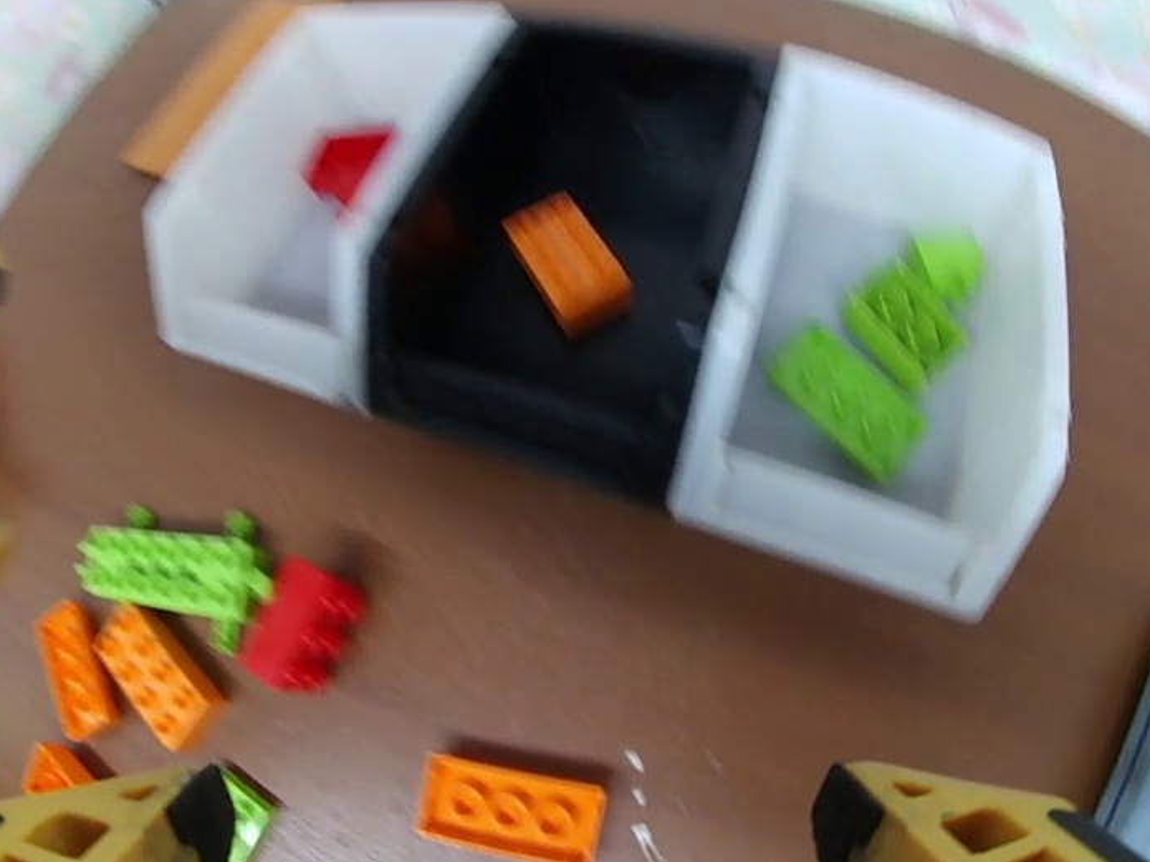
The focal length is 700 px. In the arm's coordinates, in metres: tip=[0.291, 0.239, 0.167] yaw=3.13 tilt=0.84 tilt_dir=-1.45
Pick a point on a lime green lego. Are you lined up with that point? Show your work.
Lime green lego: at (851, 401)
Spot straight below the gripper: (613, 753)
Offset right in the image ≈ 0.097 m
Offset up in the image ≈ 0.123 m
Image right, in the arm's axes = (cos(yaw), sin(yaw)) = (cos(3.13), sin(3.13)) = (-1.000, 0.012)
Image up, in the arm's axes = (-sin(yaw), cos(yaw)) = (-0.012, -1.000)
Move = offset right * image right + offset up * image up = 0.097 * (-1.000, 0.012) + 0.123 * (-0.012, -1.000) = (-0.098, -0.122) m
Target = tip + move = (0.291, 0.239) + (-0.098, -0.122) = (0.193, 0.117) m
Length of the move = sqrt((-0.098)^2 + (-0.122)^2) = 0.156 m
Lined up (within 0.02 m)? 0.156 >= 0.02, so no
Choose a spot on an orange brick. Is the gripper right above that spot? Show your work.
Orange brick: at (579, 278)
Spot straight below the gripper: (613, 753)
Offset right in the image ≈ -0.006 m
Offset up in the image ≈ 0.179 m
Image right, in the arm's axes = (cos(yaw), sin(yaw)) = (cos(3.13), sin(3.13)) = (-1.000, 0.012)
Image up, in the arm's axes = (-sin(yaw), cos(yaw)) = (-0.012, -1.000)
Move = offset right * image right + offset up * image up = -0.006 * (-1.000, 0.012) + 0.179 * (-0.012, -1.000) = (0.004, -0.179) m
Target = tip + move = (0.291, 0.239) + (0.004, -0.179) = (0.295, 0.060) m
Length of the move = sqrt(0.004^2 + (-0.179)^2) = 0.179 m
Lined up (within 0.02 m)? 0.179 >= 0.02, so no
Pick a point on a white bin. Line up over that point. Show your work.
White bin: at (869, 159)
Spot straight below the gripper: (613, 753)
Offset right in the image ≈ 0.122 m
Offset up in the image ≈ 0.221 m
Image right, in the arm's axes = (cos(yaw), sin(yaw)) = (cos(3.13), sin(3.13)) = (-1.000, 0.012)
Image up, in the arm's axes = (-sin(yaw), cos(yaw)) = (-0.012, -1.000)
Move = offset right * image right + offset up * image up = 0.122 * (-1.000, 0.012) + 0.221 * (-0.012, -1.000) = (-0.125, -0.220) m
Target = tip + move = (0.291, 0.239) + (-0.125, -0.220) = (0.166, 0.019) m
Length of the move = sqrt((-0.125)^2 + (-0.220)^2) = 0.253 m
Lined up before the move (within 0.02 m)? 0.253 >= 0.02, so no
